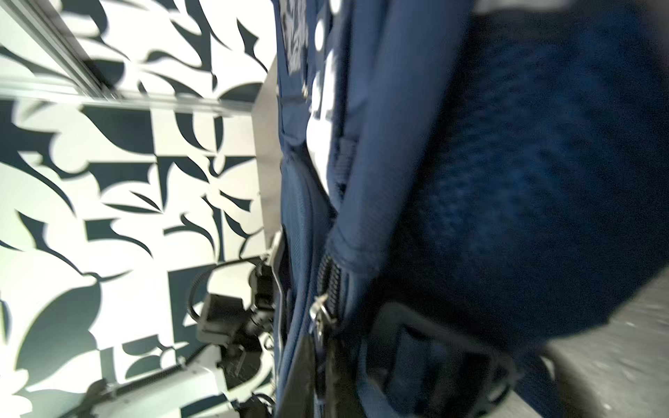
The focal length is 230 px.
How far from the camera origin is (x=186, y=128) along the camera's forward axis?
2.397 ft

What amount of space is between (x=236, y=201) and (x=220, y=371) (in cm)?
50.0

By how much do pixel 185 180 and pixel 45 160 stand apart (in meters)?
0.312

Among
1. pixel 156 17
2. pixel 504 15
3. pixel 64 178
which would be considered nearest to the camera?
pixel 504 15

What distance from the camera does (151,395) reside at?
360mm

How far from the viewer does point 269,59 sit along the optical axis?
0.586 metres

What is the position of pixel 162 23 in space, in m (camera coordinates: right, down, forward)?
(-0.324, -0.351, 0.471)

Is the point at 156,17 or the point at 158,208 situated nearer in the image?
the point at 156,17

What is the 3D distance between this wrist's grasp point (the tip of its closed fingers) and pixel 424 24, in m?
0.099

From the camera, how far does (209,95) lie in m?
0.705

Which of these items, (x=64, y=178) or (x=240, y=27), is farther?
(x=64, y=178)

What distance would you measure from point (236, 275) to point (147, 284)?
0.245 metres

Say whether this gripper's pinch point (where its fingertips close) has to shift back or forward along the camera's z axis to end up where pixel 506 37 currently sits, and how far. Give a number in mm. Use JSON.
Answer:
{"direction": "back", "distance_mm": 50}

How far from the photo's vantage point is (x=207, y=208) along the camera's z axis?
2.471 ft

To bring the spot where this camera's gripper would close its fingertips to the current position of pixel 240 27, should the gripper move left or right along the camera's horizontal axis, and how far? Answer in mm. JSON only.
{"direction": "left", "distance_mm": 173}

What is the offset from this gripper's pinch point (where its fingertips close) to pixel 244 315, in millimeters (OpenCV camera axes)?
(-132, 116, 300)

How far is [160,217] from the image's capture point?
2.295 ft

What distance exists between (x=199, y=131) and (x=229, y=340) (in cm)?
61.6

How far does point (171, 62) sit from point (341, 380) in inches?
28.90

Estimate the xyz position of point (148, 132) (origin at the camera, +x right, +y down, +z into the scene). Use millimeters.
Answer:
(-514, -213, 691)

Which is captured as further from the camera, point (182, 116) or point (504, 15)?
point (182, 116)

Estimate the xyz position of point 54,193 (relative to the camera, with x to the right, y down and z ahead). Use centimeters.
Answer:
(-69.1, -4.0, 60.1)

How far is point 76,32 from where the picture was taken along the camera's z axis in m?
0.467

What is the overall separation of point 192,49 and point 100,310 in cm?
68.3

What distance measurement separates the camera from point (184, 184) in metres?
0.729

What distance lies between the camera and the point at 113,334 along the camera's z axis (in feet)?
2.127

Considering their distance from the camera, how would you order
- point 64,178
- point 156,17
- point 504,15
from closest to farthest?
point 504,15 < point 156,17 < point 64,178
